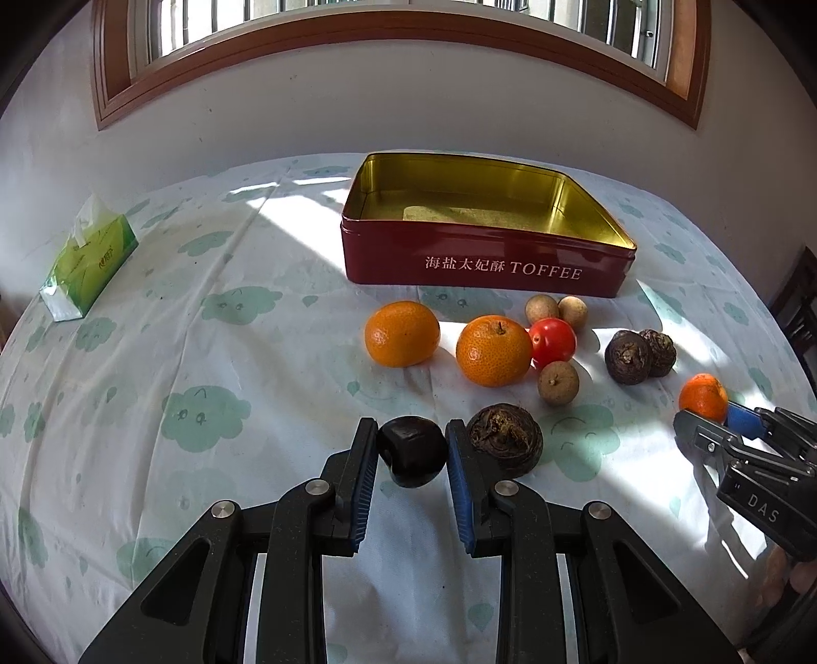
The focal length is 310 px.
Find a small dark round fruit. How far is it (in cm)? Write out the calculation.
Location: (412, 448)
Edge pixels: (386, 464), (441, 433)
Span in the image = √((441 - 386)² + (464 - 433)²) = 63 px
Physical span ≈ 2.3 cm
Depth = focal length × physical span / span in the image = 310 × 2.3 / 63 = 11.3 cm
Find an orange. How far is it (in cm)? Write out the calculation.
Location: (495, 349)
Edge pixels: (456, 351), (532, 351)
Span in the image = 532 - 456 = 76 px
Physical span ≈ 4.1 cm
Depth = focal length × physical span / span in the image = 310 × 4.1 / 76 = 16.7 cm
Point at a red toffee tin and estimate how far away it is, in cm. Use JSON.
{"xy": [415, 208], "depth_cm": 30.9}
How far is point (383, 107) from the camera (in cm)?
48.3
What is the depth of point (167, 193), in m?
0.398
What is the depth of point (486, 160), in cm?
29.7
